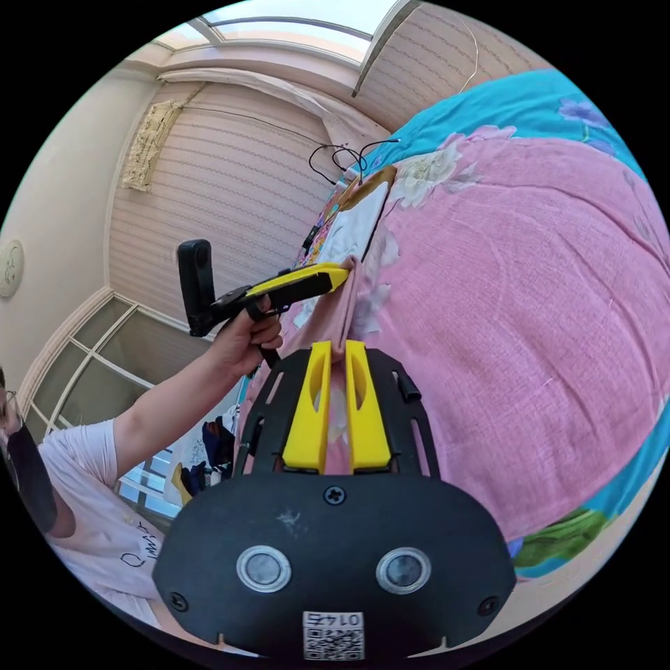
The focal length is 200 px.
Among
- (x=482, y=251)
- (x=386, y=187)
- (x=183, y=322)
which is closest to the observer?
(x=482, y=251)

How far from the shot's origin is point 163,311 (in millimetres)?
2136

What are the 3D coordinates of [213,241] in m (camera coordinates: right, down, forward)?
(-1.274, -1.063, 1.707)

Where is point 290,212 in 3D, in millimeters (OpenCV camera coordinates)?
(-423, -1282, 1696)

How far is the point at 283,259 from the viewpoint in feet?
6.510

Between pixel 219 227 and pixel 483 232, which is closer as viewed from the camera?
pixel 483 232

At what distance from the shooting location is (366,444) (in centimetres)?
6.4

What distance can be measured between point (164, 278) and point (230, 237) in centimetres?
109.9

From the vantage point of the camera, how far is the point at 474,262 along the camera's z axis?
133 mm

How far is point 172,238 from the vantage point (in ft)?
5.303

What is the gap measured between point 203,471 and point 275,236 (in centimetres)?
215.2

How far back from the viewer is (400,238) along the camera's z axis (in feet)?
0.840

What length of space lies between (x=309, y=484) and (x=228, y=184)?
233.4 cm

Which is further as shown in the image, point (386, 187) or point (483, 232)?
point (386, 187)

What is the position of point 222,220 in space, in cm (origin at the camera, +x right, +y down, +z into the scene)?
(-115.1, -125.6, 162.7)

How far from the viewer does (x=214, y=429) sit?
1085mm

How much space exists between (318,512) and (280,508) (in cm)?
1.0

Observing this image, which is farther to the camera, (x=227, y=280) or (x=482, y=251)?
(x=227, y=280)

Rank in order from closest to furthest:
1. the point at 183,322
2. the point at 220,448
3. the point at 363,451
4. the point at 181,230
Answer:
1. the point at 363,451
2. the point at 220,448
3. the point at 181,230
4. the point at 183,322

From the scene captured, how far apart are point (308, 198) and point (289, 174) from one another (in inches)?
12.58

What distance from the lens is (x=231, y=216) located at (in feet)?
5.333

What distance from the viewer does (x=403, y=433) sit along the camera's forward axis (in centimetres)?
6.6
